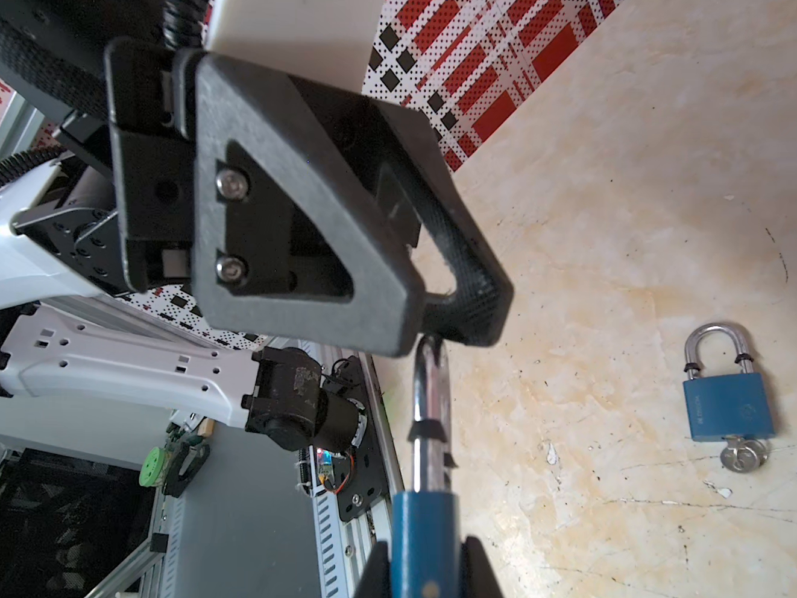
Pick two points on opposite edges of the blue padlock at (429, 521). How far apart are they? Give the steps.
True size ≈ 1.2 cm
Opposite edges: (392, 521), (459, 521)
Size in pixels = 459 - 392 = 67 px
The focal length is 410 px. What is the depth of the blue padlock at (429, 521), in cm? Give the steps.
Distance = focal length × true size / size in pixels = 410 × 1.2 / 67 = 7.3 cm
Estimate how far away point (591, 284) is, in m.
0.385
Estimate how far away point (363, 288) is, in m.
0.081
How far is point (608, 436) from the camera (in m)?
0.322
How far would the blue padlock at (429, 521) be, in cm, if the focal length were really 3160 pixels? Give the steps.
Distance = focal length × true size / size in pixels = 3160 × 1.2 / 67 = 56.6 cm
